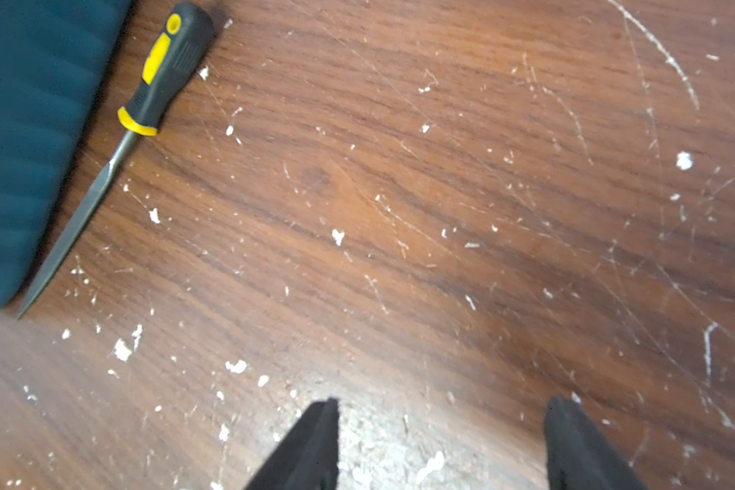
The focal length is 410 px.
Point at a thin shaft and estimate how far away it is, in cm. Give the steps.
Location: (101, 185)
Edges: (17, 318), (134, 132)
Size in pixels = sqrt((134 - 17)^2 + (318 - 132)^2) = 220 px
True size: about 11.2 cm
Depth = focal length * true size / size in pixels = 410 * 11.2 / 220 = 20.9 cm
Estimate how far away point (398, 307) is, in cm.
15.2
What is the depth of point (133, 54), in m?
0.22
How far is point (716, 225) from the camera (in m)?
0.13
